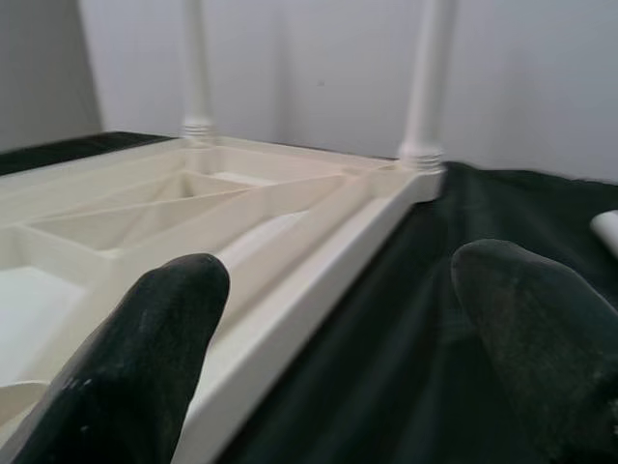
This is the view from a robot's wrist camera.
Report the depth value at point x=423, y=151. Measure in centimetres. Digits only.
44.3

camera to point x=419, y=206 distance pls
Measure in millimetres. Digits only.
433

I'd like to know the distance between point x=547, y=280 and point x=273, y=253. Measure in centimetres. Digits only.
22.1

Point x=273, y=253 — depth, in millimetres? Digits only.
279

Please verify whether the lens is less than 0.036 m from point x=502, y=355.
no

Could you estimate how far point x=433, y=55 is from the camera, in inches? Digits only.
15.8

